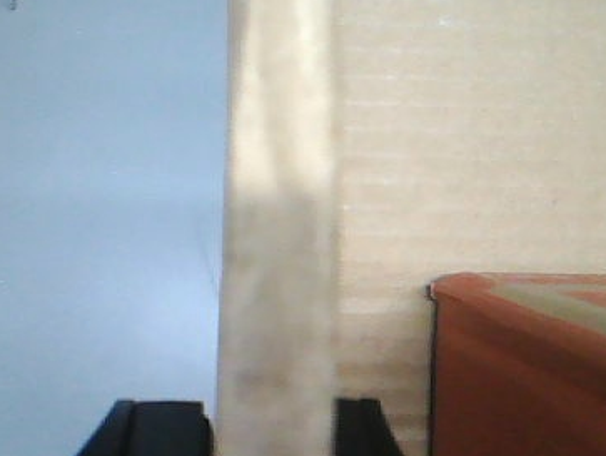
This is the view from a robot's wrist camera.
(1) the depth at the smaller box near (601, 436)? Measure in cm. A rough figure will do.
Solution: Around 22cm.
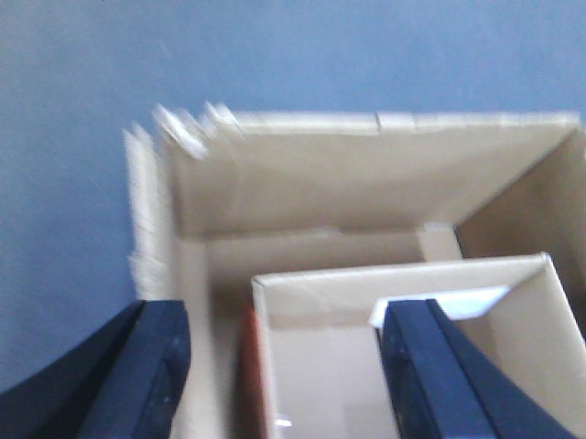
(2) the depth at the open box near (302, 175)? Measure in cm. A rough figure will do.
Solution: Around 33cm.
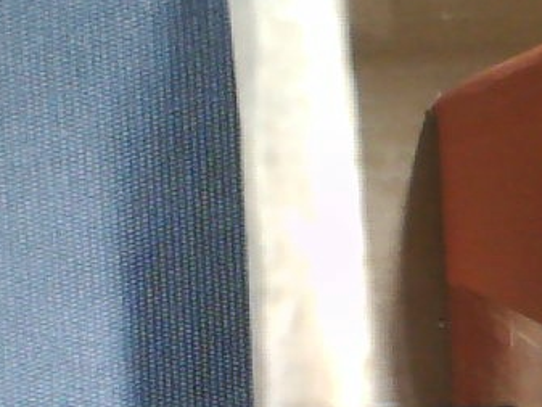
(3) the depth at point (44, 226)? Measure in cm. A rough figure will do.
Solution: Around 25cm.
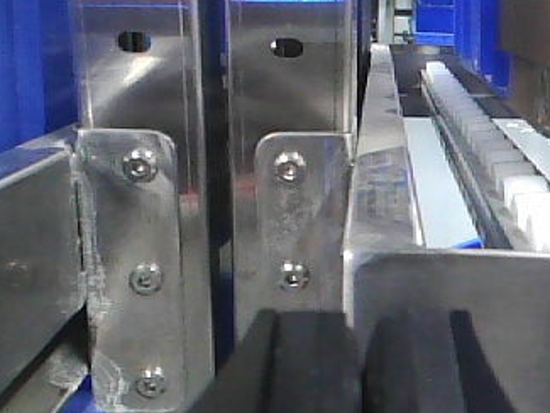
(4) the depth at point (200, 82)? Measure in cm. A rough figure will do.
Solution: Around 32cm.
